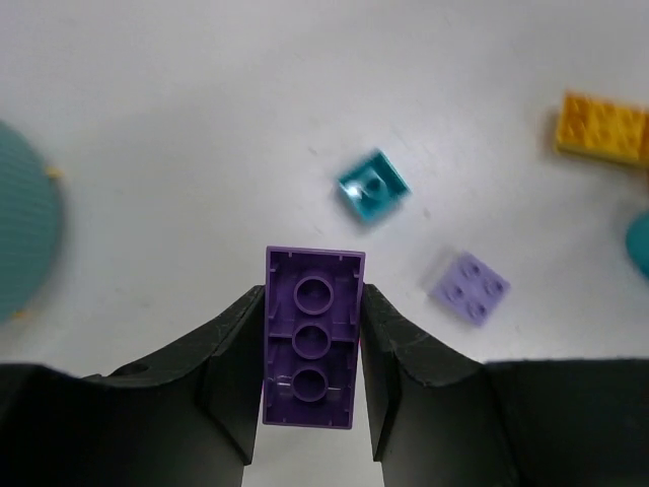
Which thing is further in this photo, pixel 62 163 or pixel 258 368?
pixel 62 163

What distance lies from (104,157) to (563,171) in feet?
0.958

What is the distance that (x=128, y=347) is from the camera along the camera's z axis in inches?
9.49

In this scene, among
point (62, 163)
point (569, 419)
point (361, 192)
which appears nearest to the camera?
point (569, 419)

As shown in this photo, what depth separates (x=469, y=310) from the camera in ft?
0.728

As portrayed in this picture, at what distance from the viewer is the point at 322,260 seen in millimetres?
132

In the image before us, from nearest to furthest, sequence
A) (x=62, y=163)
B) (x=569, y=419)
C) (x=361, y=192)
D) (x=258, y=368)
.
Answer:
(x=569, y=419) → (x=258, y=368) → (x=361, y=192) → (x=62, y=163)

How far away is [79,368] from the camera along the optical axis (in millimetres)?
240

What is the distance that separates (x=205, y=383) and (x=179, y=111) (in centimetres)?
22.8

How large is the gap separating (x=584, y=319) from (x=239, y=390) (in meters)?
0.229

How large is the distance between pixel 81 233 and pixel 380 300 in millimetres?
215

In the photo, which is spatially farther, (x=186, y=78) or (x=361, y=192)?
(x=186, y=78)

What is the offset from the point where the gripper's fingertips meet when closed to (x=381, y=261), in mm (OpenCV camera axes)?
(39, -9, 95)

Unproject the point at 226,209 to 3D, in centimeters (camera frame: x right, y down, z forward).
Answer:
(-6.3, -2.5, 24.9)

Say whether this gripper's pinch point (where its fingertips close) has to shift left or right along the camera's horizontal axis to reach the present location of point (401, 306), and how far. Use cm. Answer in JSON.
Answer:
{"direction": "right", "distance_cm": 5.1}

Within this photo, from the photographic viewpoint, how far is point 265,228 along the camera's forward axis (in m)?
0.247

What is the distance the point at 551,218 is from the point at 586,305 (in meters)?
0.057

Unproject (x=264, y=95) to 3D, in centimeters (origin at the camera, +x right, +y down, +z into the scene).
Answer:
(-4.1, -9.9, 25.5)

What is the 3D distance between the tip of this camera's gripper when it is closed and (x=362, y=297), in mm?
28

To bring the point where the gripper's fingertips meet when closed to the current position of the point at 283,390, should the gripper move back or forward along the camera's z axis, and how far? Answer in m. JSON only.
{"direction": "back", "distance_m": 0.018}

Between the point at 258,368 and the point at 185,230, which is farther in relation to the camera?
the point at 185,230

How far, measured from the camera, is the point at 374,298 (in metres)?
0.123

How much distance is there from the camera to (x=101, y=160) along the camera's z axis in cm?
25.3

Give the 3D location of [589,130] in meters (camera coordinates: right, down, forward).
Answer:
(0.155, -0.070, 0.231)

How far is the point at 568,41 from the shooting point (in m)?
0.256

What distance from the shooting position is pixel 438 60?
10.09 inches

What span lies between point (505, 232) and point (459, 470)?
226 mm
